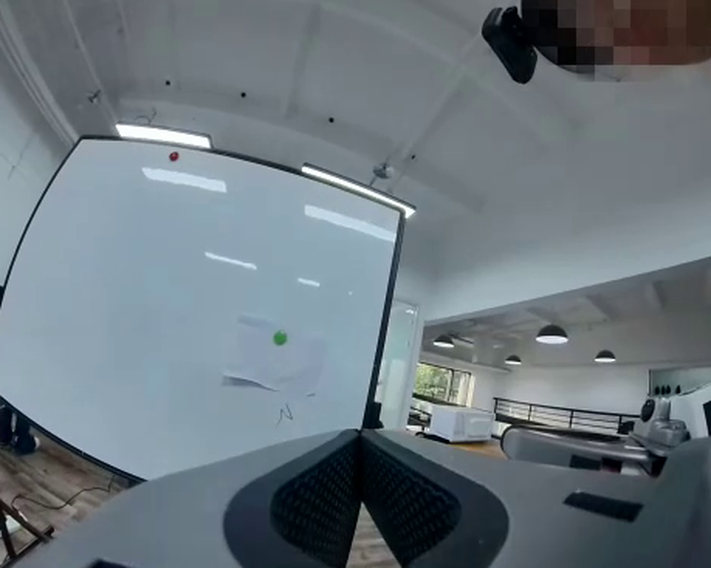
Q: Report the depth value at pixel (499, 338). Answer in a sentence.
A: From the lens, pixel (499, 338) is about 4.6 m away.
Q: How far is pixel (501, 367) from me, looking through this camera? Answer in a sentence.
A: From the viewpoint of this photo, pixel (501, 367) is 4.4 m away.
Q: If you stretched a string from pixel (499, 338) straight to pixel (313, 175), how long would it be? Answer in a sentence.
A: The distance of pixel (499, 338) from pixel (313, 175) is about 5.4 m.
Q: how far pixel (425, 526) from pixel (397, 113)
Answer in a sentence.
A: As the crow flies, pixel (425, 526) to pixel (397, 113) is 2.9 m.
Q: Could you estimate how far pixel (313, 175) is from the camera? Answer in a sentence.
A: Looking through the camera, pixel (313, 175) is about 0.7 m away.
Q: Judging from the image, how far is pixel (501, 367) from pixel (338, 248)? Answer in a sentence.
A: Going straight from pixel (501, 367) to pixel (338, 248) covers 5.3 m.
